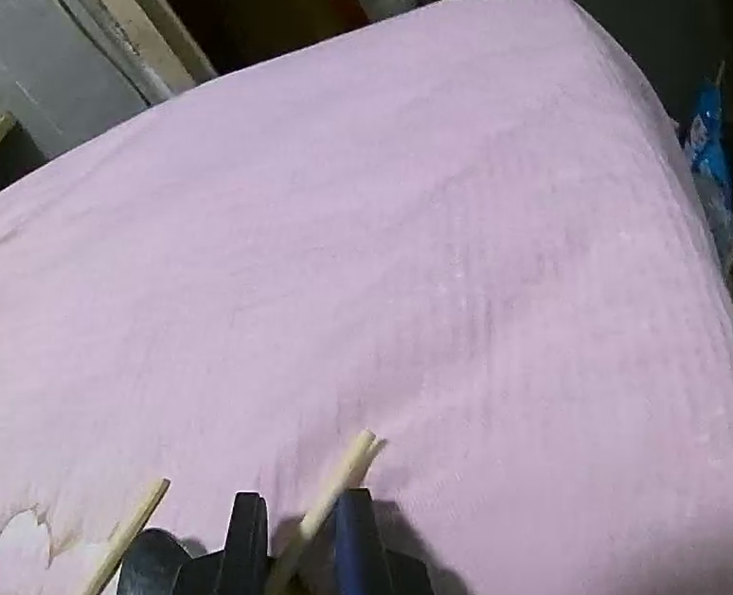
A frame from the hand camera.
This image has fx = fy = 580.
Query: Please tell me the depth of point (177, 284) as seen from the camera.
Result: Looks like 7.9in.
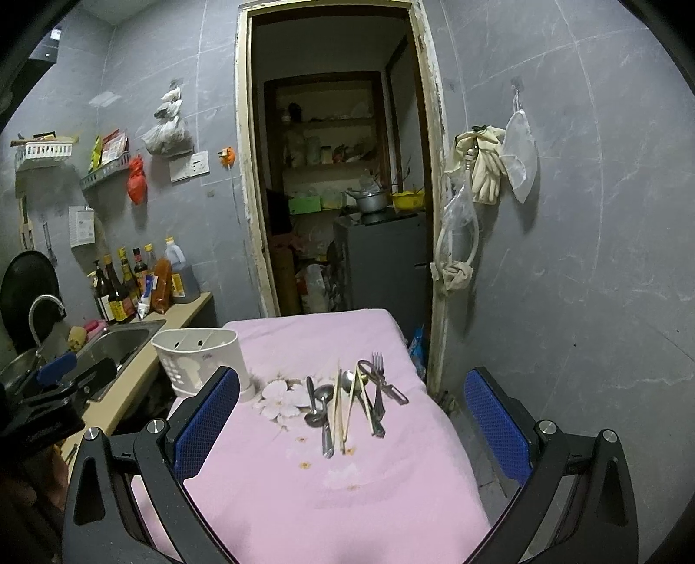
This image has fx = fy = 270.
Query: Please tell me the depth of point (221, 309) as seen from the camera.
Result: Looks like 39.6in.
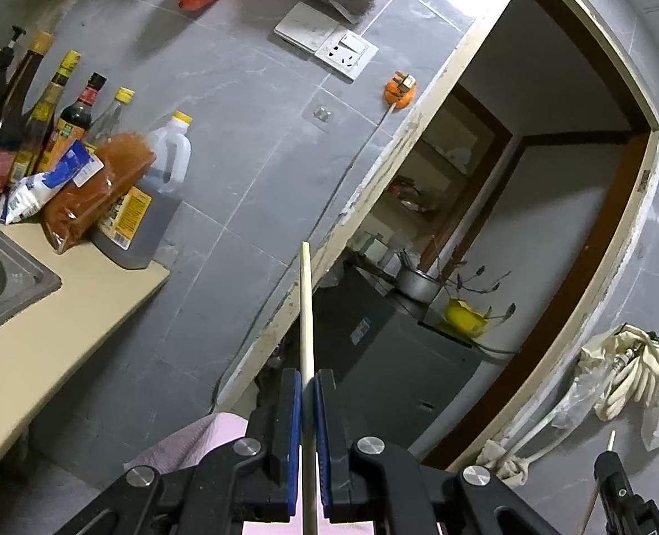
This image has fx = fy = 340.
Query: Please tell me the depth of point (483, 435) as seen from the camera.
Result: Looks like 33.3in.
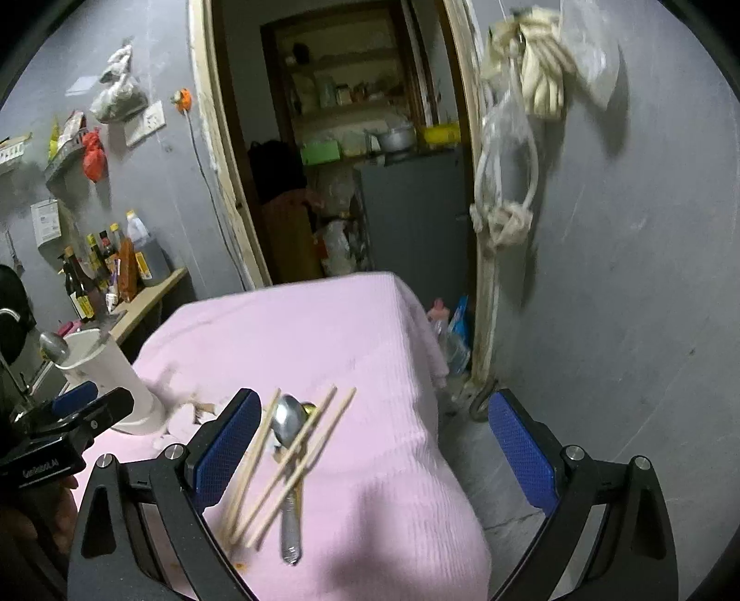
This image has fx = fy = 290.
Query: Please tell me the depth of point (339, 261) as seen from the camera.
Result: Looks like 68.0in.
